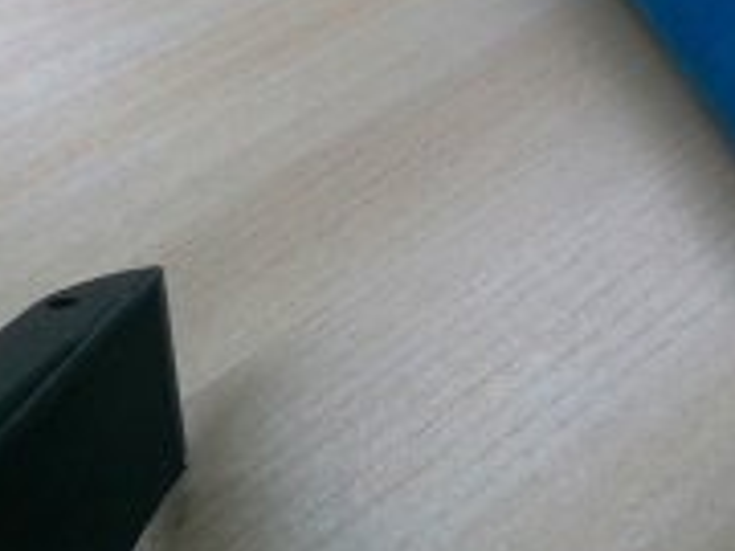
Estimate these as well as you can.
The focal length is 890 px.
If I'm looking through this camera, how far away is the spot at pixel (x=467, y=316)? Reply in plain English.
About 4.3 in.
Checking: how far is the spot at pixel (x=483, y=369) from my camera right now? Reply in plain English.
Looks like 4.1 in.
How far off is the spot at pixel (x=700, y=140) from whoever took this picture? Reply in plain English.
It's 4.5 in away.
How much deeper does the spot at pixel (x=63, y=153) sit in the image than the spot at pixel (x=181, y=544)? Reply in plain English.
Approximately 1.1 in.
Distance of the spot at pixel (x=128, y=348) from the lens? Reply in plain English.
The depth is 3.2 in.
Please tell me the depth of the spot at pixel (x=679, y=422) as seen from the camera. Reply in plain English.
Close to 3.9 in.
